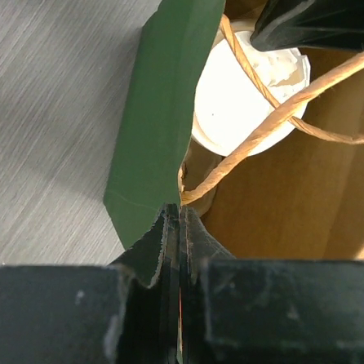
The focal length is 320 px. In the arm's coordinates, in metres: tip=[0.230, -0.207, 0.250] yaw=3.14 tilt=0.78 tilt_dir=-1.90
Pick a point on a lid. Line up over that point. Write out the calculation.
Lid: at (246, 103)
Going straight down, the gripper lands at: (157, 191)
Error right in the picture ≈ 0.060 m
Error up in the picture ≈ 0.052 m
Picture right, in the arm's axes = (cos(yaw), sin(yaw)) = (cos(3.14), sin(3.14)) = (-1.000, 0.002)
Picture up, in the arm's axes = (-sin(yaw), cos(yaw)) = (-0.002, -1.000)
Move = error right * picture right + error up * picture up = 0.060 * (-1.000, 0.002) + 0.052 * (-0.002, -1.000) = (-0.060, -0.052) m
New position = tip + move = (0.230, -0.207) + (-0.060, -0.052) = (0.170, -0.259) m
Distance to move = sqrt((-0.060)^2 + (-0.052)^2) = 0.079 m
Lined up to begin with (within 0.02 m)? 0.079 >= 0.02, so no
